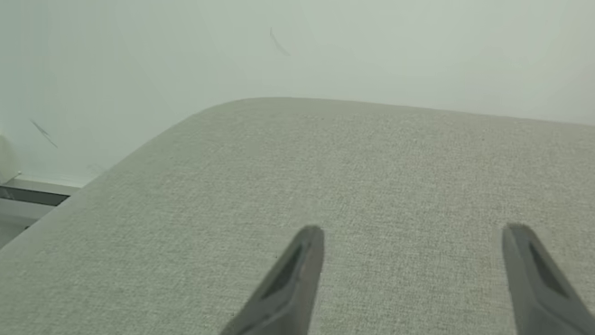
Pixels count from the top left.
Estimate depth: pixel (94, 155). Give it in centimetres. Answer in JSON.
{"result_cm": 90.3}
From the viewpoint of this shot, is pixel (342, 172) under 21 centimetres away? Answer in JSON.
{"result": false}
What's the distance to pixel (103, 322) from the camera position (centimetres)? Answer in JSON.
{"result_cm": 24.5}
